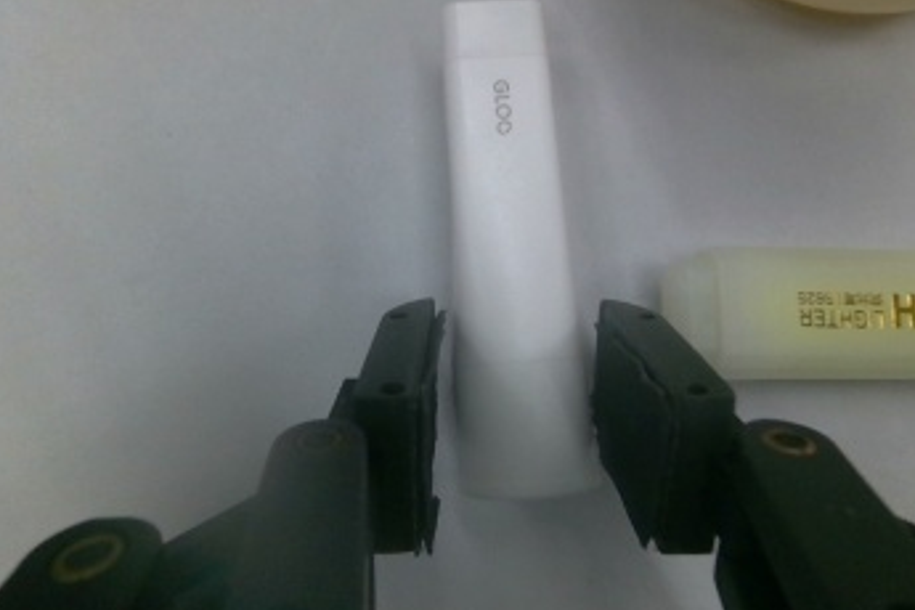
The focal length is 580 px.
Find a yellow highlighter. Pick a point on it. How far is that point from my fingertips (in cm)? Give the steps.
Where the fingertips would meet: pixel (511, 343), depth ≈ 11.2 cm
Yellow highlighter: pixel (860, 332), depth ≈ 10.4 cm
Ahead = object depth − fingertip depth = 10.4 − 11.2 = -0.8 cm
Right of the fingertips ≈ 6.3 cm
Down from the fingertips ≈ -0.2 cm
Distance = √(ahead² + right² + down²) = √((-0.8)² + 6.3² + (-0.2)²) = 6.4 cm
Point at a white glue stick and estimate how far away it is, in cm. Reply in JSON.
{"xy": [507, 258], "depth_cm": 8.6}
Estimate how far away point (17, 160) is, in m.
0.121
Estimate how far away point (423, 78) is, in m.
0.124
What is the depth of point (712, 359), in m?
0.106
